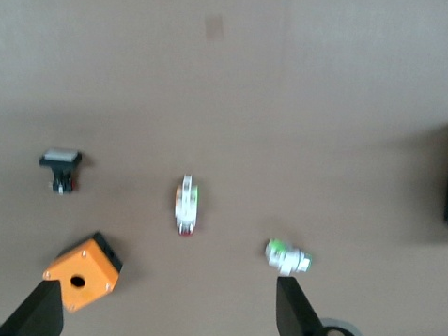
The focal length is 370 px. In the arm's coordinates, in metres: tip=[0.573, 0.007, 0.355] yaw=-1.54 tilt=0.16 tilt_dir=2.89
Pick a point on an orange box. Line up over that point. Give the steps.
Orange box: at (83, 271)
Where the gripper would land: (198, 131)
Gap right in the picture: about -0.161 m
Gap up in the picture: about -0.182 m
Picture right, in the arm's axes = (cos(yaw), sin(yaw)) = (cos(-1.54), sin(-1.54)) = (0.031, -1.000)
Picture up, in the arm's axes = (-sin(yaw), cos(yaw)) = (1.000, 0.031)
Move = gap right * picture right + gap up * picture up = -0.161 * (0.031, -1.000) + (-0.182) * (1.000, 0.031) = (-0.187, 0.155) m
New position = tip + move = (0.573, 0.007) + (-0.187, 0.155) = (0.386, 0.162) m
Distance to move = sqrt((-0.187)^2 + 0.155^2) = 0.243 m
Lined up before the move (within 0.02 m)? 0.243 >= 0.02, so no
